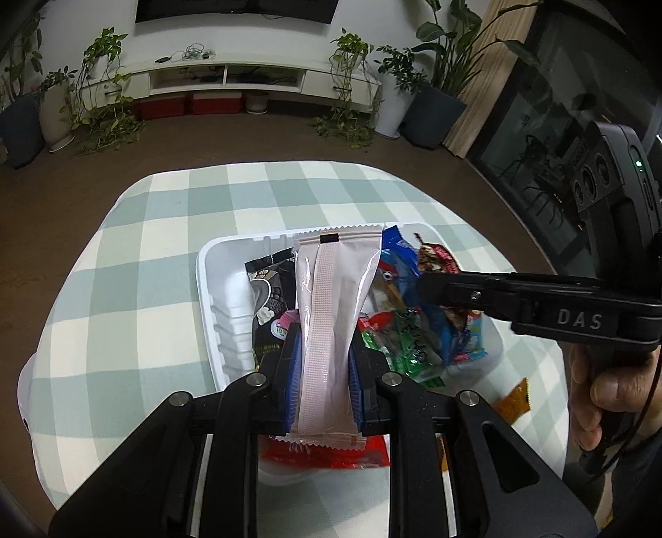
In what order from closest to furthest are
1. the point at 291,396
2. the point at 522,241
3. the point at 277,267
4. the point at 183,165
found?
the point at 291,396, the point at 277,267, the point at 183,165, the point at 522,241

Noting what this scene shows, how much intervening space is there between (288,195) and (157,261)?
177 mm

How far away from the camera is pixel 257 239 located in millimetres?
223

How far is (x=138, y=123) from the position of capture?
110.6 centimetres

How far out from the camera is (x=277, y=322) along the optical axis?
163 mm

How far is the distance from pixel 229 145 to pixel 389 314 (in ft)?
4.275

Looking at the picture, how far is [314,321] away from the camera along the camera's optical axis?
0.109 metres

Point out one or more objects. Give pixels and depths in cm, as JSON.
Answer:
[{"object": "low white cabinet", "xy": [231, 78], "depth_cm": 123.4}, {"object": "orange packet", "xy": [513, 401], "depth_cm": 17.1}, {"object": "checked tablecloth", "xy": [145, 269], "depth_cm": 19.9}, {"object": "black packet", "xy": [267, 302], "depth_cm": 17.4}, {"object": "white tray", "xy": [215, 289], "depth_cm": 19.4}, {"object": "long pale pink snack packet", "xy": [331, 314], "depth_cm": 10.9}]

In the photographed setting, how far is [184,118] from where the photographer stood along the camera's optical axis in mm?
1277

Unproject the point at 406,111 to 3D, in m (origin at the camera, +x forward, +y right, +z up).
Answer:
(1.630, 0.644, 1.178)

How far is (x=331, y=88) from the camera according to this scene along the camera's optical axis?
52.65 inches

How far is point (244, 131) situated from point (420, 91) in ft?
4.241

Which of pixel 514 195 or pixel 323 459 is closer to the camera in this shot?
pixel 323 459

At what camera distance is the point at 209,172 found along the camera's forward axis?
11.97 inches

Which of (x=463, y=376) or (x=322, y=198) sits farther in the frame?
(x=322, y=198)

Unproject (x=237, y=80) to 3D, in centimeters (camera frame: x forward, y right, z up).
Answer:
(123.5, -53.9, 116.4)

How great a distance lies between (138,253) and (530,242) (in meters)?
2.308

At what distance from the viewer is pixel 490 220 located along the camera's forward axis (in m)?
1.489
